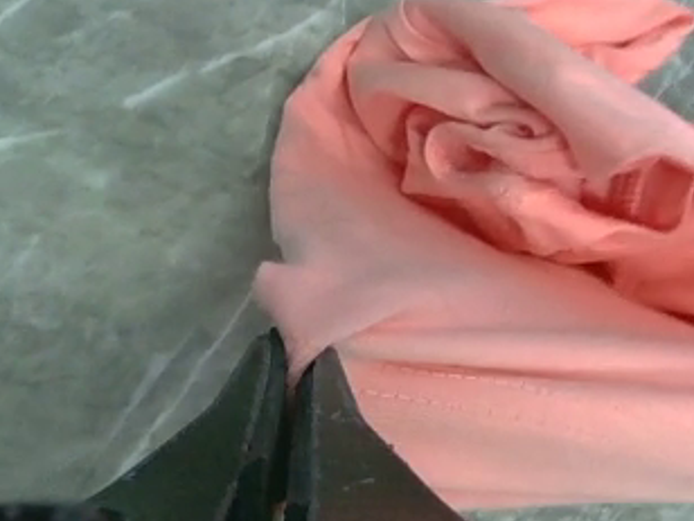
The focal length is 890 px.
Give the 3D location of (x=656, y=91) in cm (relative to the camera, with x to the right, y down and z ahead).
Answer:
(14.4, -7.9, 41.0)

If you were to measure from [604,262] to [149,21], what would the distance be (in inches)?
6.46

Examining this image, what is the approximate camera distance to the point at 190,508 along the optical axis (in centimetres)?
7.9

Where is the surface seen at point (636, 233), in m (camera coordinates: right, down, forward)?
(0.074, -0.007, 0.227)

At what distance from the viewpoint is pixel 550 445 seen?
17.6 centimetres

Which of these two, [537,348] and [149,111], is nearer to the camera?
[537,348]

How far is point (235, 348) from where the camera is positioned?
1.034 feet

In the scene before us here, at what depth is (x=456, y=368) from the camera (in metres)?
0.172

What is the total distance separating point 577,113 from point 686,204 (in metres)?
0.036

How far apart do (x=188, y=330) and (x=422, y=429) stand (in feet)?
0.509

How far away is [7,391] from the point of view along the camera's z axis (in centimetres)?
27.7

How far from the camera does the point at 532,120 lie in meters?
0.241

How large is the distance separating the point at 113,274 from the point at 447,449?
15.8cm

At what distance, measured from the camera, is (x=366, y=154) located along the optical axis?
0.914ft

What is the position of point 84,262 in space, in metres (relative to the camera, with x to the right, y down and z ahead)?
(-0.085, 0.001, 0.285)

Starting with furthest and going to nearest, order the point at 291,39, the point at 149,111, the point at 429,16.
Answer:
the point at 291,39 → the point at 149,111 → the point at 429,16

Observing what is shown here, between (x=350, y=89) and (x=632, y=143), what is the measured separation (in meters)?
0.102

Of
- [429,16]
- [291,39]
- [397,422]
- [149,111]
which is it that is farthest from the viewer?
[291,39]

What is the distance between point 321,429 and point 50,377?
0.205 metres

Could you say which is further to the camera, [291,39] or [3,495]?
[291,39]

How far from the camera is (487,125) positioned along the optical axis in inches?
9.73

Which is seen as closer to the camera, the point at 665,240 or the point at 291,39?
the point at 665,240

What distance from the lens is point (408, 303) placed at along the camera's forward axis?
17.0 cm
